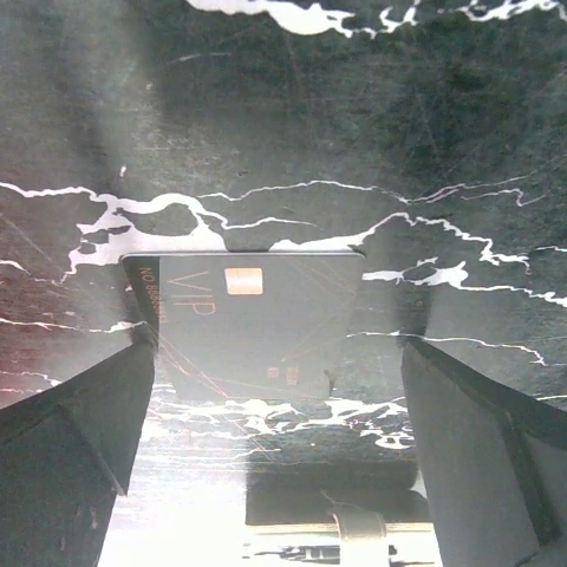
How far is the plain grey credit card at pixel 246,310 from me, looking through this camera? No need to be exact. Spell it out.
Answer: thirteen centimetres
